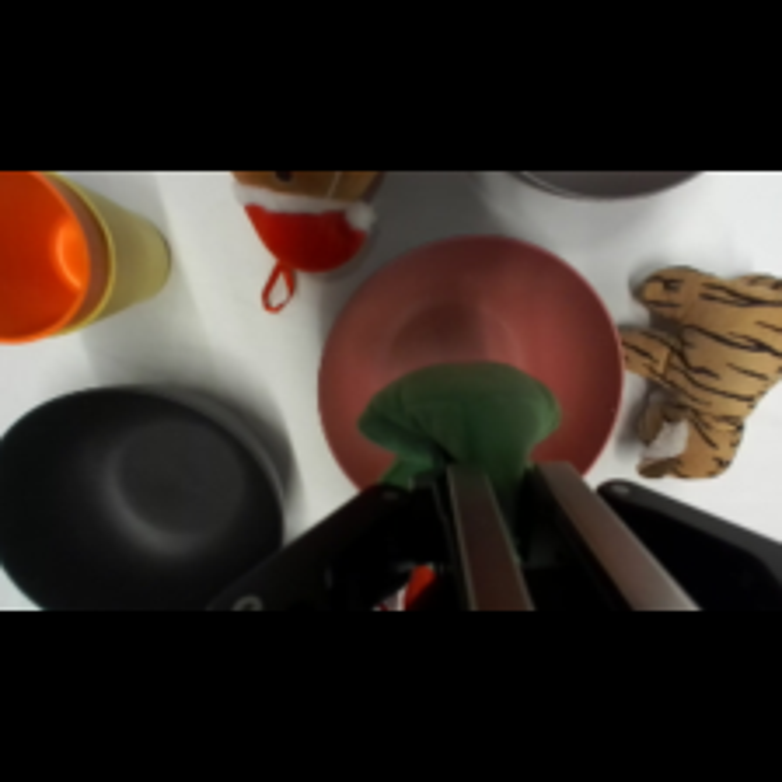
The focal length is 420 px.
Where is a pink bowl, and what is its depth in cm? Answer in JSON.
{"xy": [473, 288], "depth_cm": 27.1}
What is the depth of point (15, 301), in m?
0.225
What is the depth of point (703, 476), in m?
0.263
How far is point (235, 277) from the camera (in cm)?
27.9
